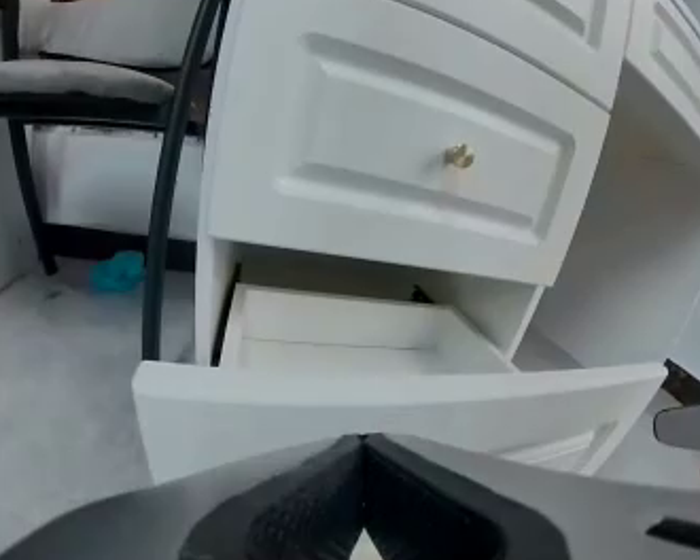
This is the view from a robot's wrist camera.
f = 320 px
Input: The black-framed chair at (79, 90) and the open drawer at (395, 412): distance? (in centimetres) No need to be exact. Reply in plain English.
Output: 42 centimetres
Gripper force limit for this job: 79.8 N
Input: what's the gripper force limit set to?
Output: The gripper force limit is 79.8 N.
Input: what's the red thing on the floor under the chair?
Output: It's blue, a crumpled-looking item.
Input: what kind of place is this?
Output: It's indoors, by a white drawer unit on a pale grey floor.
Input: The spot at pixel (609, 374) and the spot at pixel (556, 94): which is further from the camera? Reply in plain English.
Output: The spot at pixel (556, 94) is more distant.
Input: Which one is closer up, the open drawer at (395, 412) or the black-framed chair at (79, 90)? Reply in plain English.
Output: The open drawer is nearer.
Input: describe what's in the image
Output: A dark gripper is in front of a white cabinet with its lower drawer pulled open and empty-looking, with a black-framed chair and a blue item on the floor to the left.
